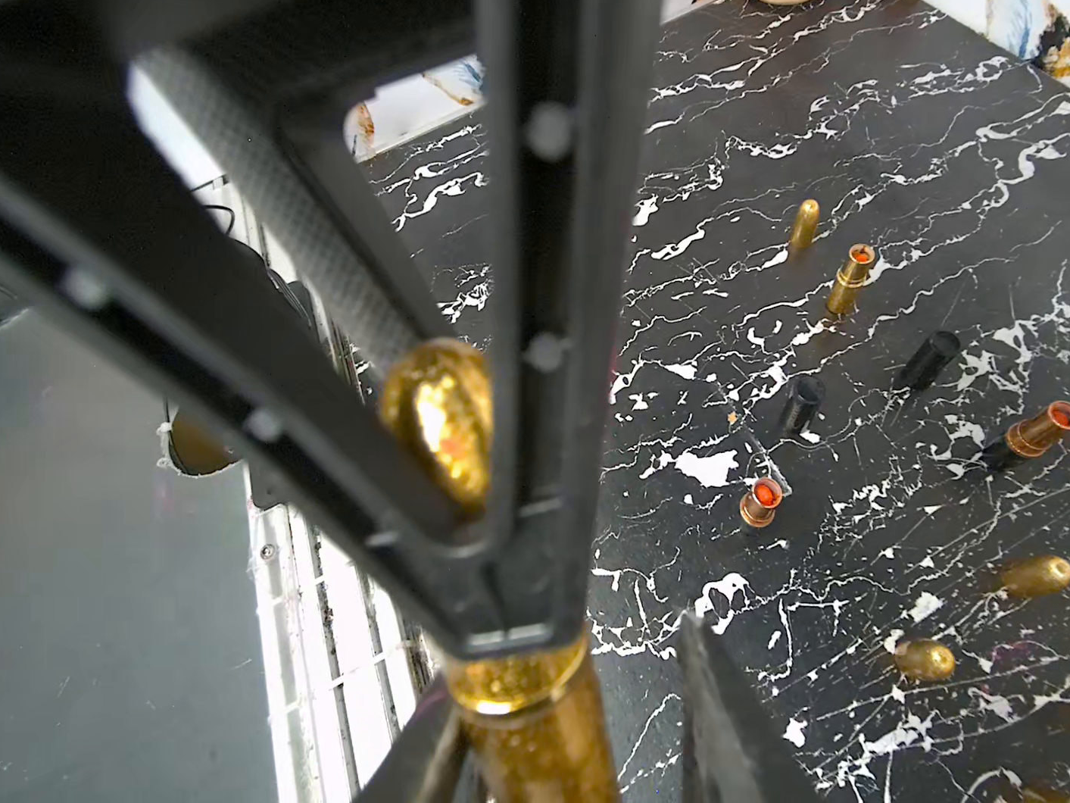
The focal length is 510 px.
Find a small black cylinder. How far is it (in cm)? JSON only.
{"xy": [940, 346], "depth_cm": 33.4}
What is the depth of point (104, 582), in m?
0.377
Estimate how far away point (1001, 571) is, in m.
0.306
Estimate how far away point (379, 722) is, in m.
0.312
